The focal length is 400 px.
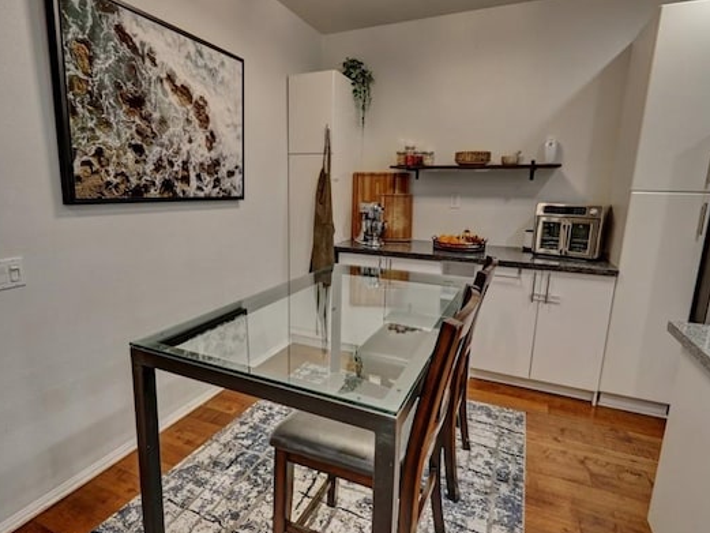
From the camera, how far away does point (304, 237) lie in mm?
3283

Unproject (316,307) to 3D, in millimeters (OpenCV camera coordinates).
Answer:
(-179, 188, 1849)

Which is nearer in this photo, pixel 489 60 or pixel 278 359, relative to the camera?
pixel 278 359

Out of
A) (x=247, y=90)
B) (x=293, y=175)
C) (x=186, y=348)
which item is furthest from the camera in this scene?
(x=293, y=175)

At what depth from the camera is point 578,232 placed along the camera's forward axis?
9.16 feet

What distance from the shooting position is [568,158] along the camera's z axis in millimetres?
3038

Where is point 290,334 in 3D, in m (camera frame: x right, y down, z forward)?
(-0.25, 0.26, 1.52)

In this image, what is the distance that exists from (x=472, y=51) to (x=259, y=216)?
6.78 feet

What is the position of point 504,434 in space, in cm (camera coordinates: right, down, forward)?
(85, 95, 235)

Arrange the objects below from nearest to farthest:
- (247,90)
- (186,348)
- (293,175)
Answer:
(186,348)
(247,90)
(293,175)

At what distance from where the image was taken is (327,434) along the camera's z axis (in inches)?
49.6

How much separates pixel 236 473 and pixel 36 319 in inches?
44.0

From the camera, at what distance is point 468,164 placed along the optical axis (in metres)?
3.05

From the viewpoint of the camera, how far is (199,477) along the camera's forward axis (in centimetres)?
186

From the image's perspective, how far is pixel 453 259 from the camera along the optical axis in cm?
285

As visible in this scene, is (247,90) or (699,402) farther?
(247,90)

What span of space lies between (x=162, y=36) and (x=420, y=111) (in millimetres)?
2064

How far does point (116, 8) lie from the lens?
1.71m

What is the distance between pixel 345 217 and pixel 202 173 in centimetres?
140

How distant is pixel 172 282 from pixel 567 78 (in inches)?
118

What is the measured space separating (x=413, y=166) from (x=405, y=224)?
1.57 feet

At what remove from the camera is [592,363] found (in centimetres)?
268

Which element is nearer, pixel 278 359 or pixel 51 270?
pixel 278 359
